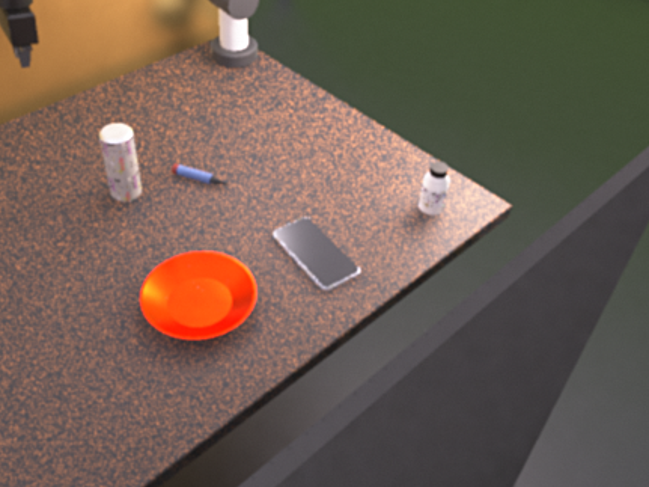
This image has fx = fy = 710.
does the camera sit more than 60 centimeters from the can located at column 121, row 162
yes
If I'm looking through this camera, how far away is the phone located at column 316, row 254? (Unit: centimetres) Leave out the unit.
115.8
From the camera's point of view, is the surface at column 128, row 154 more than 300 centimeters away?
no
